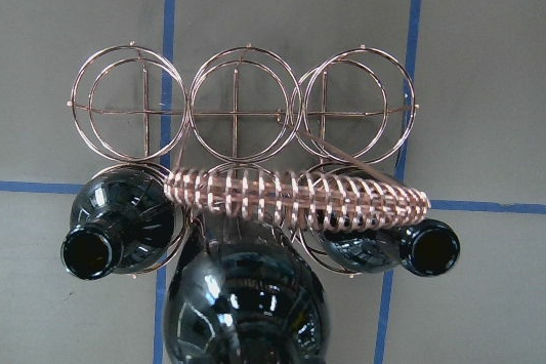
Roughly how long would you say the coiled handle is? Use cm. Round it.
Answer:
9 cm
dist the coiled handle located at (x=300, y=196) to the held bottle located at (x=244, y=314)? Use cm. Round it.
Answer:
5 cm
Camera distance of the coiled handle? Use cm. Round it.
Answer:
15 cm
What's the actual width across the coiled handle? Use cm. Round it.
Answer:
2 cm
